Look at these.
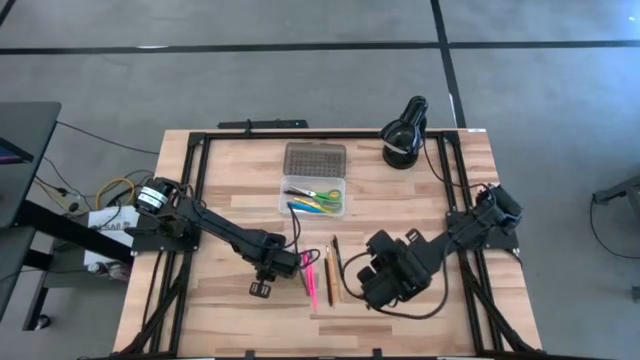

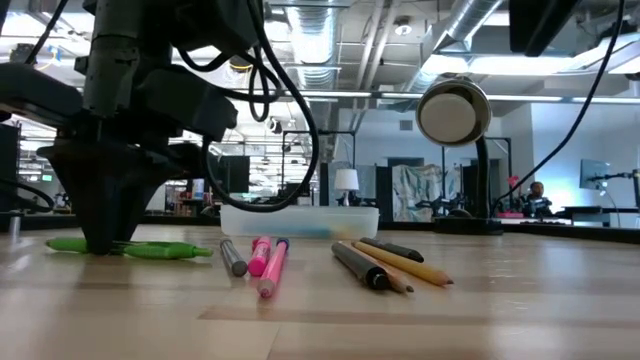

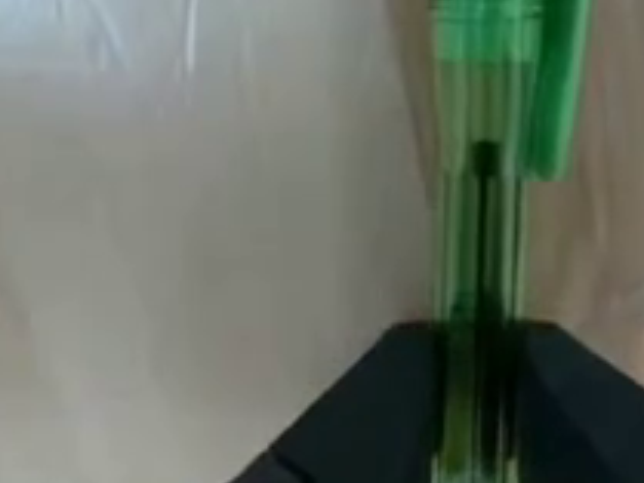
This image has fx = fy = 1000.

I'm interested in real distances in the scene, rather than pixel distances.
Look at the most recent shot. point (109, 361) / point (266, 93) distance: 3.0 cm
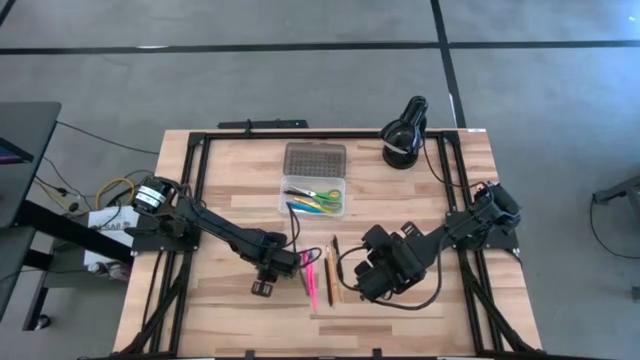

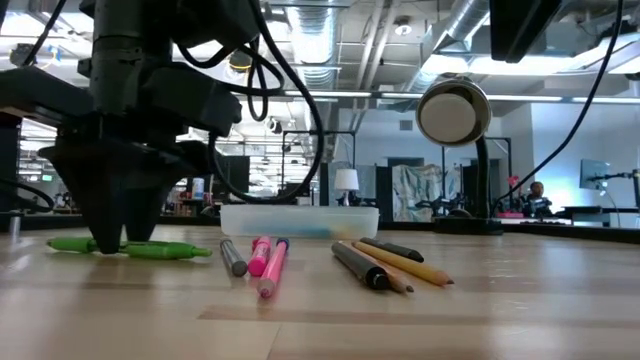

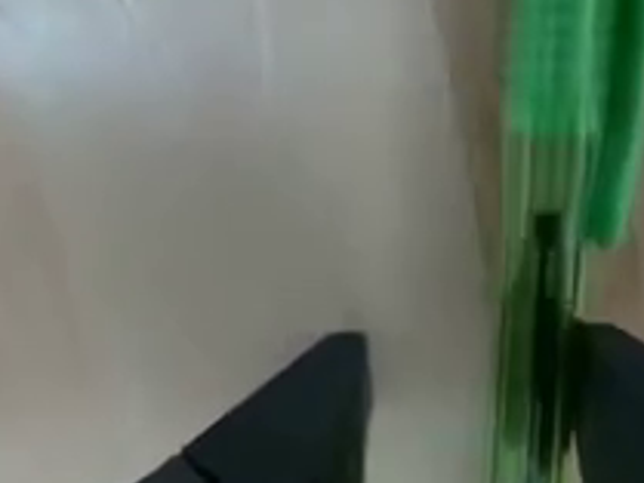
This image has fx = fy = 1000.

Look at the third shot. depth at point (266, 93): 8.6 cm
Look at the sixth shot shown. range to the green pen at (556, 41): 9.0 cm
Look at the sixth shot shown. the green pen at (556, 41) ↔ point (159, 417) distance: 5.9 cm
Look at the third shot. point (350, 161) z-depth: 8.9 cm
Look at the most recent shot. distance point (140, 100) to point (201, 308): 2.3 cm
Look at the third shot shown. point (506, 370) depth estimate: 9.5 cm
